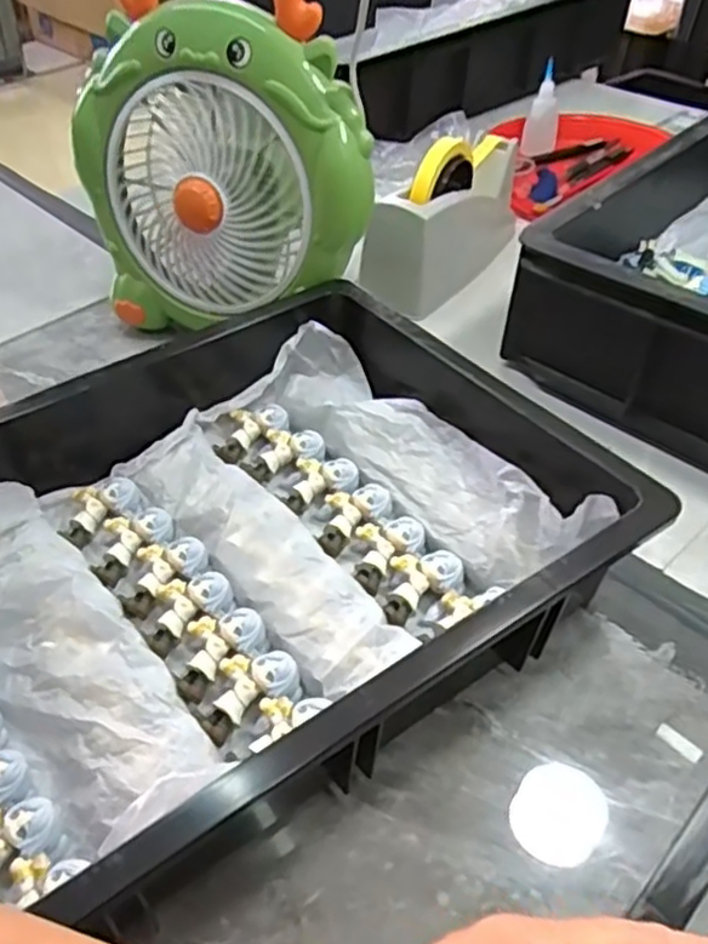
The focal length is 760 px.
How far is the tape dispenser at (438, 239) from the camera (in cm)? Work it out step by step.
Endpoints: (365, 290), (515, 142)
Actual size: about 20.1 cm
Apparent size = sqrt((515 - 365)^2 + (290 - 142)^2) = 211 px
Distance from the camera = focal length * actual size / apparent size = 760 * 20.1 / 211 = 72.4 cm
